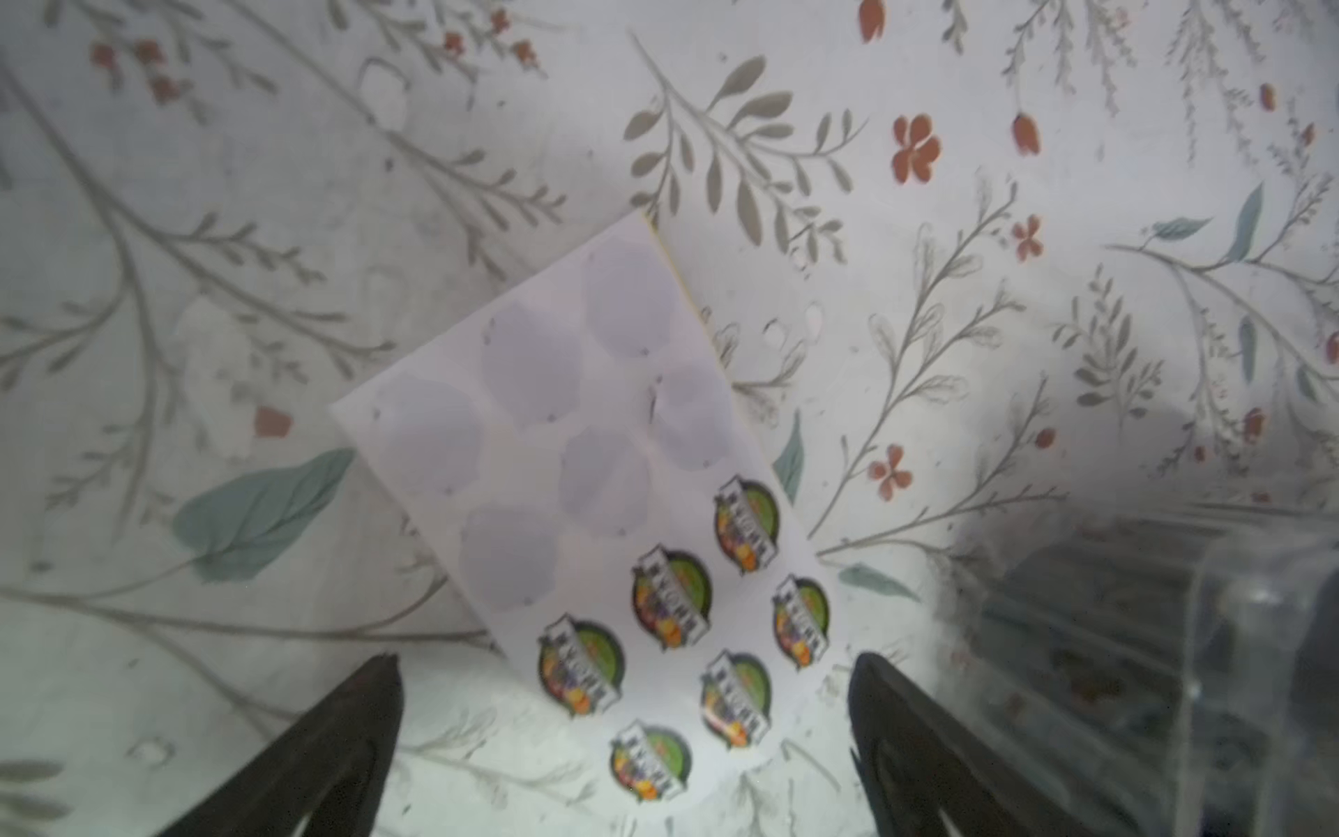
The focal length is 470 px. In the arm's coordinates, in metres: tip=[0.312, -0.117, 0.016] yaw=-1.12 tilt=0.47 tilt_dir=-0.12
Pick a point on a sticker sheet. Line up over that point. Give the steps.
Sticker sheet: pixel (555, 437)
Spot straight below the gripper: (624, 646)
Offset right in the picture ~ -0.015 m
Offset up in the picture ~ 0.045 m
Picture right, in the arm's axes = (cos(yaw), sin(yaw)) = (cos(-1.12), sin(-1.12)) = (0.436, -0.900)
Picture up, in the arm's axes = (-sin(yaw), cos(yaw)) = (0.900, 0.436)
Move = offset right * picture right + offset up * picture up = -0.015 * (0.436, -0.900) + 0.045 * (0.900, 0.436) = (0.034, 0.033) m
Target = tip + move = (0.312, -0.117) + (0.034, 0.033) = (0.346, -0.084) m
Distance to move = sqrt(0.034**2 + 0.033**2) = 0.047 m
Lined up before moving (within 0.02 m)? 0.047 >= 0.02, so no
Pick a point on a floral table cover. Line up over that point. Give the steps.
Floral table cover: pixel (992, 216)
Spot straight below the gripper: (624, 646)
Offset right in the picture ~ 0.100 m
Offset up in the picture ~ 0.097 m
Picture right, in the arm's axes = (cos(yaw), sin(yaw)) = (cos(-1.12), sin(-1.12)) = (0.436, -0.900)
Picture up, in the arm's axes = (-sin(yaw), cos(yaw)) = (0.900, 0.436)
Move = offset right * picture right + offset up * picture up = 0.100 * (0.436, -0.900) + 0.097 * (0.900, 0.436) = (0.131, -0.048) m
Target = tip + move = (0.312, -0.117) + (0.131, -0.048) = (0.443, -0.165) m
Distance to move = sqrt(0.131**2 + (-0.048)**2) = 0.140 m
Lined up before moving (within 0.02 m)? 0.140 >= 0.02, so no
